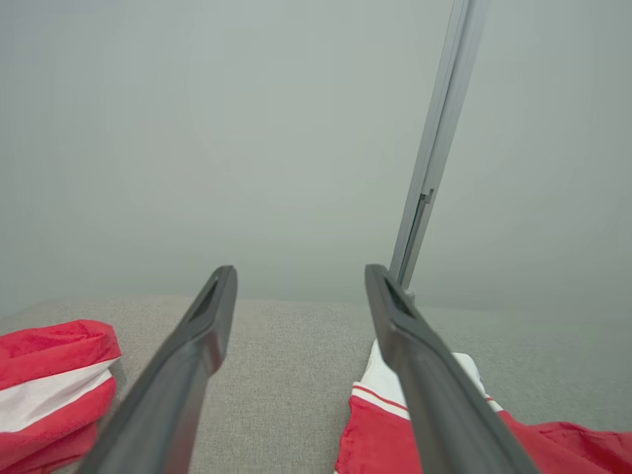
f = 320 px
camera depth of the point at x=397, y=221 (cm):
75
the point at x=274, y=31 camera range (cm):
58
distance camera to the point at x=592, y=39 (cm):
64
the point at x=185, y=158 distance from the point at x=592, y=39 (cm):
86
deeper object, the point at x=623, y=201 vs the point at x=185, y=158:
point at x=623, y=201
the point at x=85, y=162 distance from lens (cm):
62
3D distance between the point at x=623, y=201 and the point at x=599, y=268 (cm):
18
viewer distance to the point at x=599, y=268 (cm):
85
